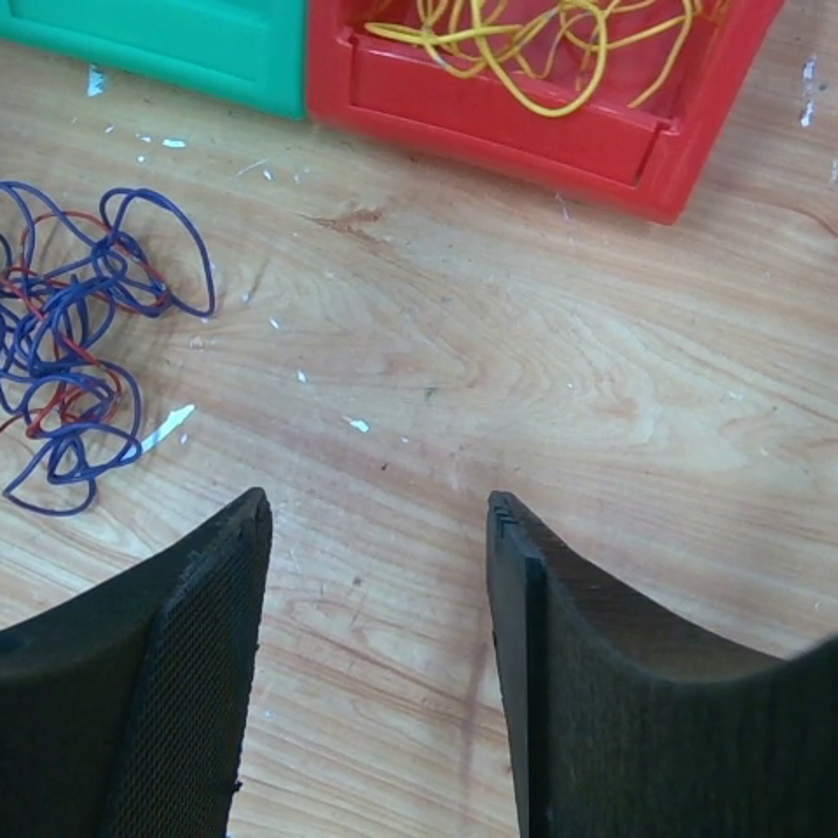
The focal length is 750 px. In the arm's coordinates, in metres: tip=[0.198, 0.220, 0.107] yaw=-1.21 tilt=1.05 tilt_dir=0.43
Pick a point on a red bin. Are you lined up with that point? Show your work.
Red bin: pixel (498, 131)
Where the gripper would land if it went straight down: (427, 527)
Offset right in the image ≈ 0.026 m
Offset up in the image ≈ 0.113 m
Image right, in the arm's axes = (cos(yaw), sin(yaw)) = (cos(-1.21), sin(-1.21)) = (0.353, -0.936)
Image up, in the arm's axes = (-sin(yaw), cos(yaw)) = (0.936, 0.353)
Move = offset right · image right + offset up · image up = 0.026 · (0.353, -0.936) + 0.113 · (0.936, 0.353) = (0.115, 0.016) m
New position = tip + move = (0.198, 0.220) + (0.115, 0.016) = (0.313, 0.236) m
Distance to move = √(0.115² + 0.016²) = 0.116 m
Lined up (within 0.02 m)? 0.116 ≥ 0.02, so no
